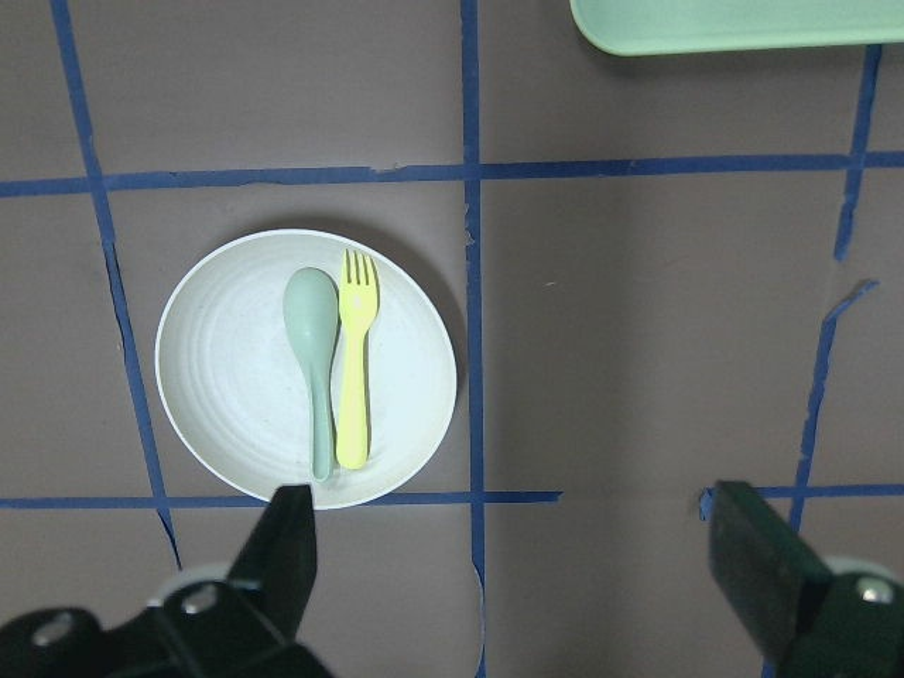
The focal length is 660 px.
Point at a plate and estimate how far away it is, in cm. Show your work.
Position in the image: (230, 382)
Edge pixels: (155, 343), (455, 392)
Apparent span = √((455 - 155)² + (392 - 343)²) = 304 px
Physical span ≈ 19.8 cm
Depth = focal length · physical span / apparent span = 660 · 19.8 / 304 = 43.0 cm
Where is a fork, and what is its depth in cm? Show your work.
Position in the image: (359, 295)
Edge pixels: (355, 468), (359, 253)
Apparent span = √((359 - 355)² + (468 - 253)²) = 215 px
Physical span ≈ 15.4 cm
Depth = focal length · physical span / apparent span = 660 · 15.4 / 215 = 47.3 cm
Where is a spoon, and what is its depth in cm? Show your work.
Position in the image: (308, 300)
Edge pixels: (307, 268), (321, 481)
Apparent span = √((321 - 307)² + (481 - 268)²) = 213 px
Physical span ≈ 15.2 cm
Depth = focal length · physical span / apparent span = 660 · 15.2 / 213 = 47.1 cm
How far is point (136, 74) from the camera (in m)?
0.40
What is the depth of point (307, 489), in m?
0.14
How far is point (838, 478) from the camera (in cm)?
48.4
